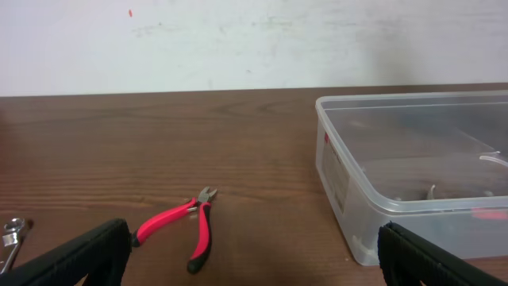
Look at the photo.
Question: Suppose the lens faces north horizontally: is the container located at <411, 152> more to the west or east of the image centre?
Answer: east

Question: If the image were cropped to keep only x >= width / 2, would the part of the container located at <411, 152> be cut out?
Answer: no

Question: Viewed in portrait after an anticlockwise quarter-turn, does the pliers located at <171, 214> lie toward the bottom or top?
Answer: bottom

